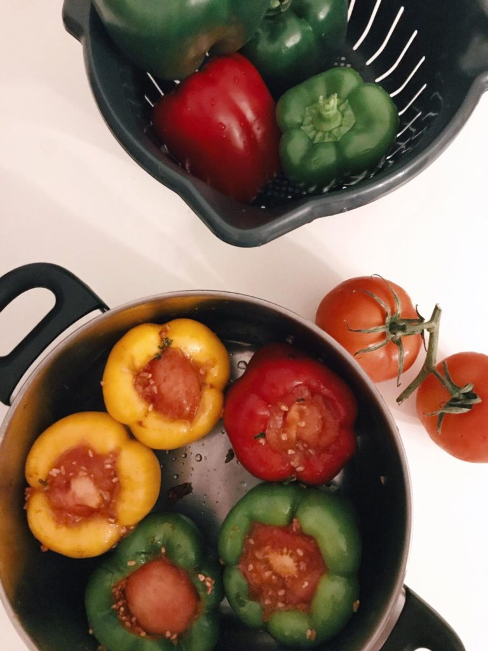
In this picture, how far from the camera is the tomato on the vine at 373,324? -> 19.5 inches
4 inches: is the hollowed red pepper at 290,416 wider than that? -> No
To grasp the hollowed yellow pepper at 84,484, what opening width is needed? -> 3.0 inches
